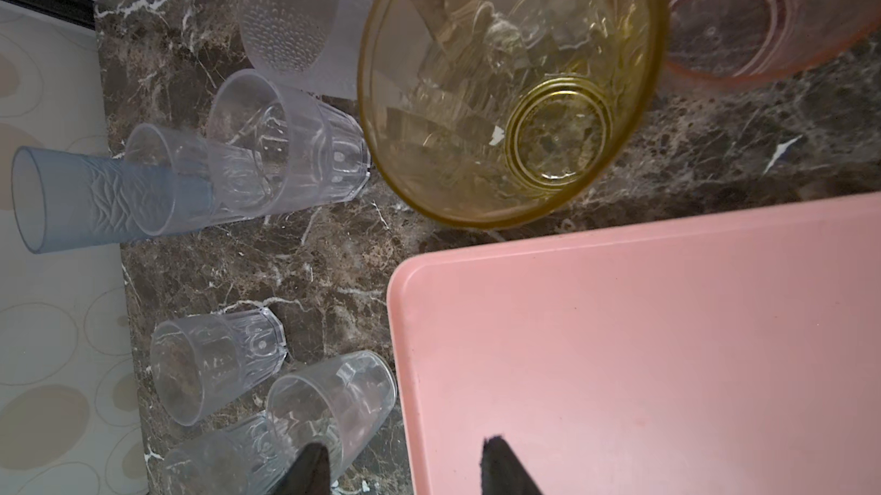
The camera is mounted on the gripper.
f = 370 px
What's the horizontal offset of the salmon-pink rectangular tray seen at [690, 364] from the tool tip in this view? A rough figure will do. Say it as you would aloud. Right: fifteen centimetres
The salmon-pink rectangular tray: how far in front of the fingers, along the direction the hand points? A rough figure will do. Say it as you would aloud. Eight centimetres
